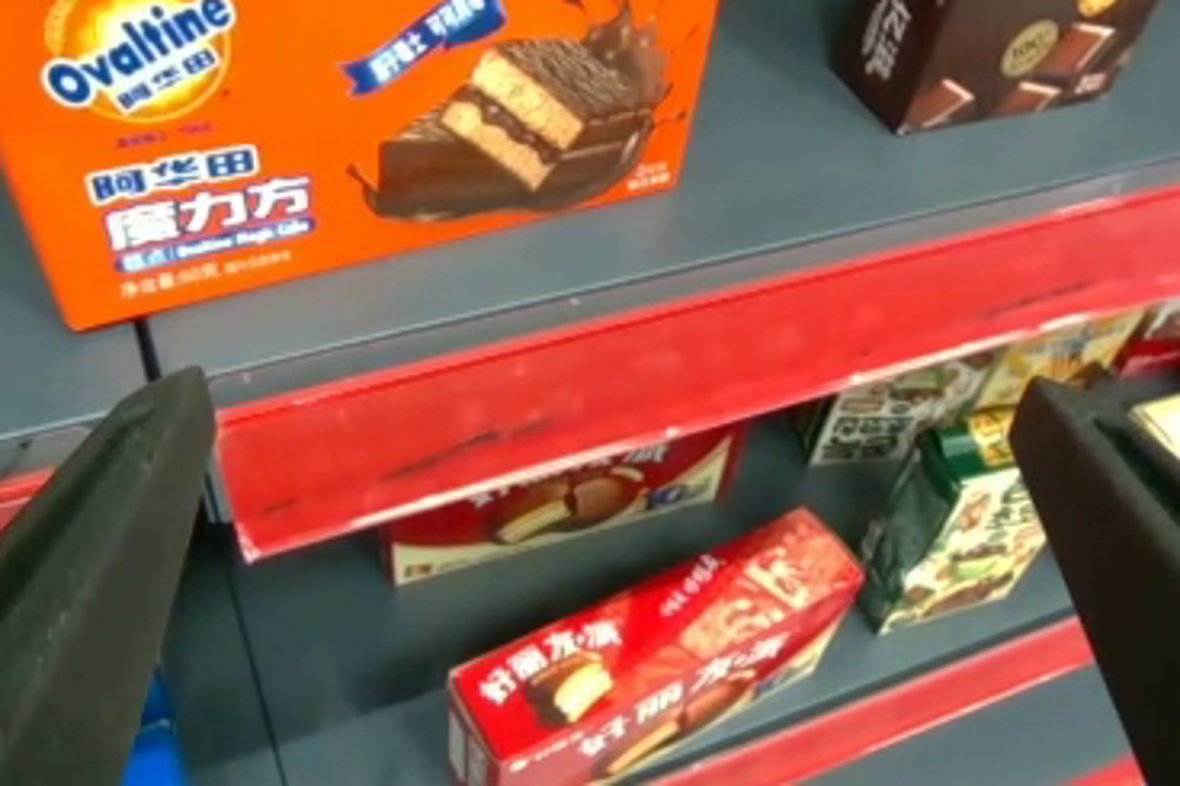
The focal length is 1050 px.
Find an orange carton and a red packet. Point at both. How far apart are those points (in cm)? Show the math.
Orange carton: at (328, 72), depth ≈ 23.2 cm
Red packet: at (649, 665), depth ≈ 52.6 cm
Difference in the image plane ≈ 21.9 cm
Depth difference = 52.6 - 23.2 = 29.4 cm
Total distance = sqrt(difference in the image plane^2 + depth difference^2) = sqrt(21.9^2 + 29.4^2) = 36.7 cm
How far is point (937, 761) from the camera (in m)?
1.03
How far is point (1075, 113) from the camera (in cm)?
34.1
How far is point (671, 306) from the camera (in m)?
0.28
